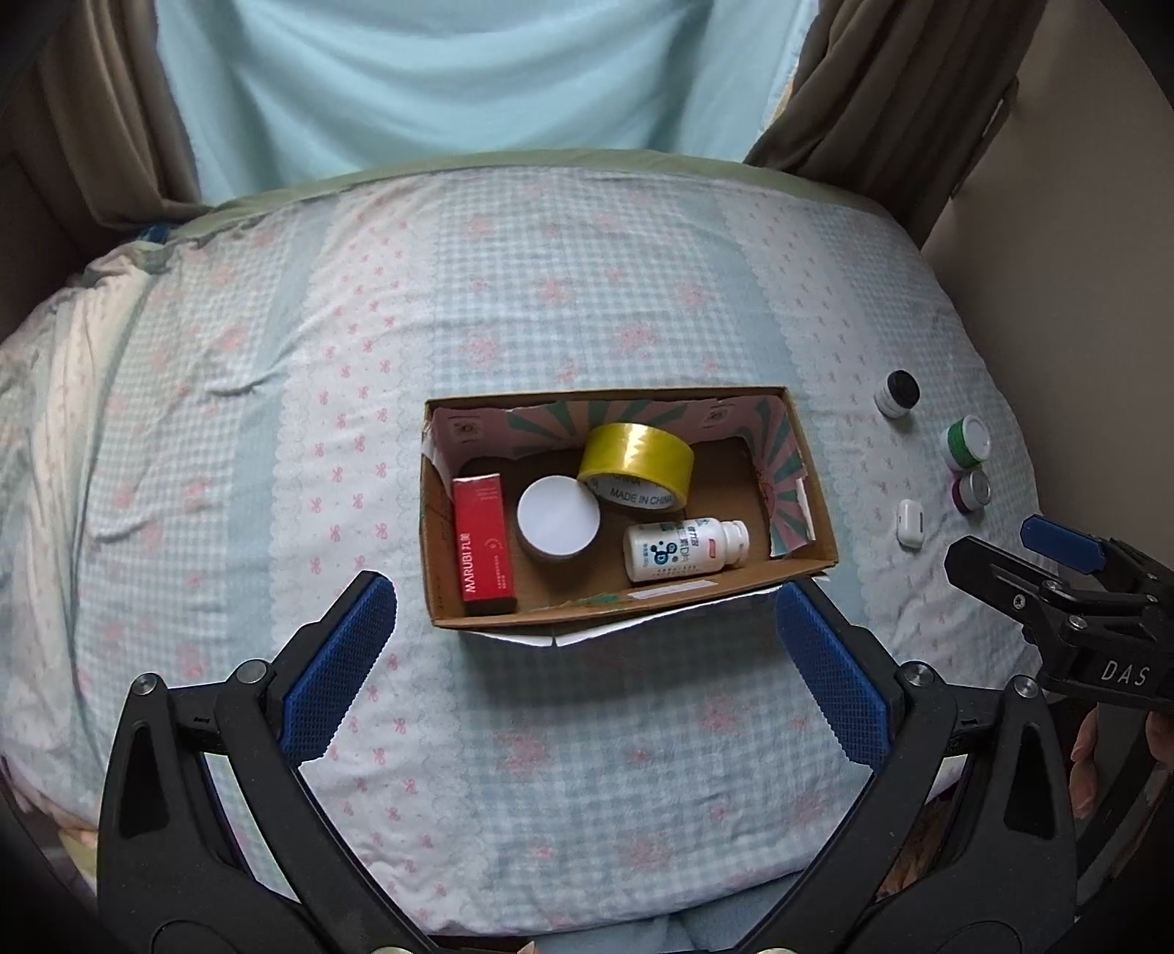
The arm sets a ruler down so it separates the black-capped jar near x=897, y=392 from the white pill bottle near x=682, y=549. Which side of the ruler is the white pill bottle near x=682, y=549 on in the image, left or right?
left
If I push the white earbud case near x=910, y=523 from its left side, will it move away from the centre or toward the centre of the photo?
away from the centre
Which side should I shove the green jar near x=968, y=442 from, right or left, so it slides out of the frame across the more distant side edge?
right
